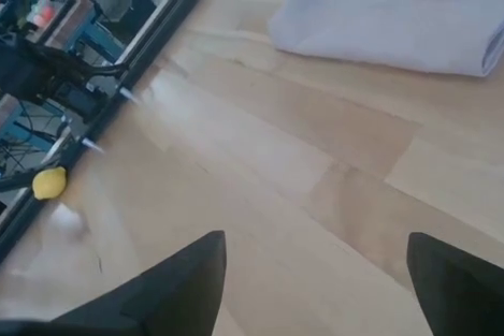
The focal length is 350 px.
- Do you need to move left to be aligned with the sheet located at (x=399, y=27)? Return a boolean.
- False
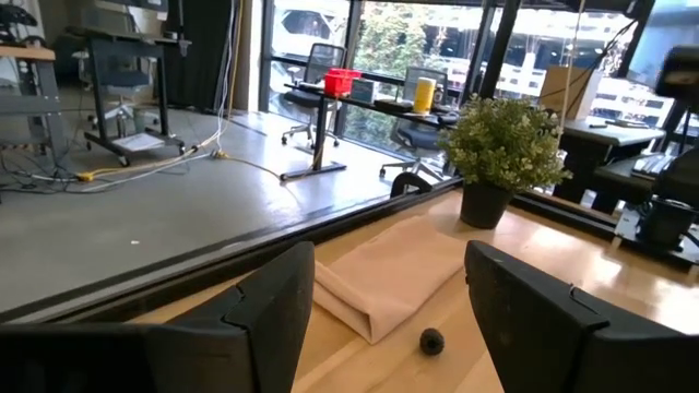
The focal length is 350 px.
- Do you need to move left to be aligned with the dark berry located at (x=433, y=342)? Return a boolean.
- False
